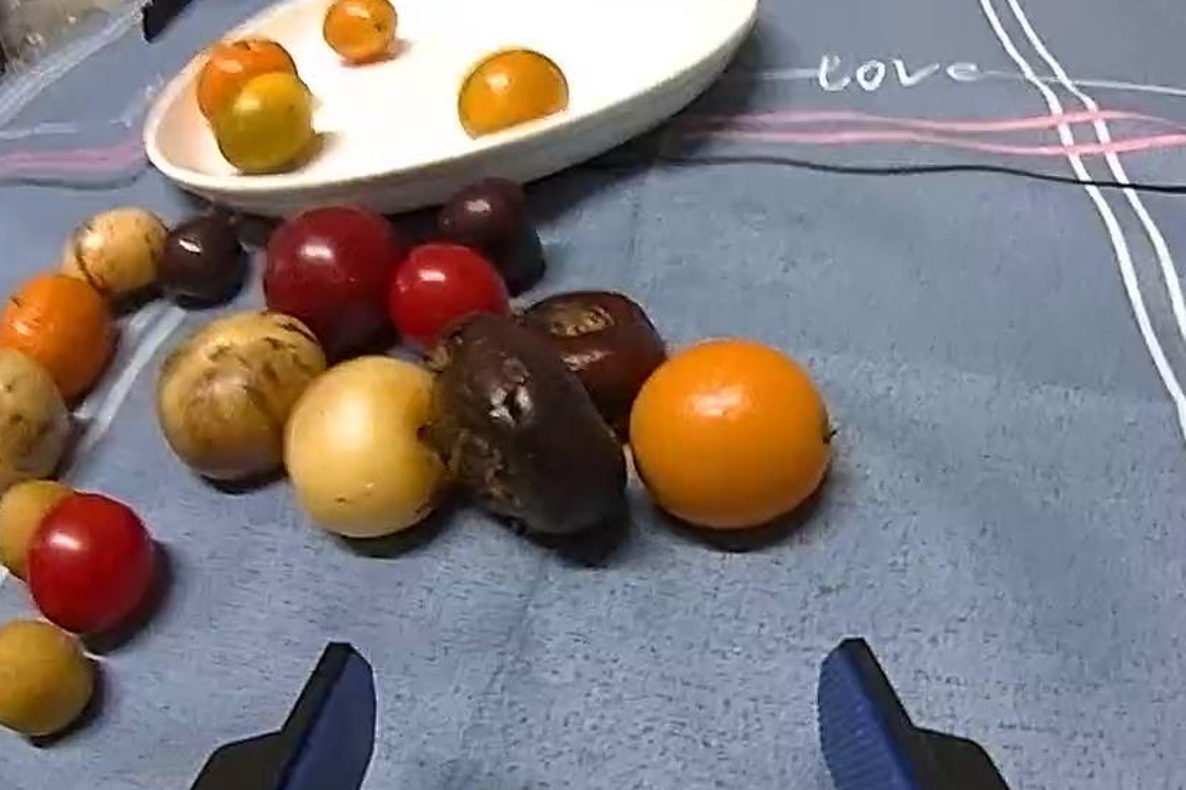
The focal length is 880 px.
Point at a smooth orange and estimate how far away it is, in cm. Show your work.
Position in the image: (728, 427)
Edge pixels: (636, 466), (823, 404)
Span in the image = √((823 - 636)² + (466 - 404)²) = 197 px
Physical span ≈ 3.7 cm
Distance = focal length · physical span / span in the image = 880 · 3.7 / 197 = 16.5 cm
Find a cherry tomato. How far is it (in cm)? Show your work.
Position in the image: (441, 285)
Edge pixels: (390, 310), (492, 267)
Span in the image = √((492 - 390)² + (310 - 267)²) = 111 px
Physical span ≈ 2.8 cm
Distance = focal length · physical span / span in the image = 880 · 2.8 / 111 = 22.2 cm
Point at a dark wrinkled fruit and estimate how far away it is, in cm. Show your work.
Position in the image: (522, 434)
Edge pixels: (448, 330), (585, 529)
Span in the image = √((585 - 448)² + (529 - 330)²) = 242 px
Physical span ≈ 4.6 cm
Distance = focal length · physical span / span in the image = 880 · 4.6 / 242 = 16.7 cm
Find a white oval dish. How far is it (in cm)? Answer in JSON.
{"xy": [640, 13], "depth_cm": 36.1}
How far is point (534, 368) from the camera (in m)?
0.157
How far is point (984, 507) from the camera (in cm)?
17.0
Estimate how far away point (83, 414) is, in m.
0.241
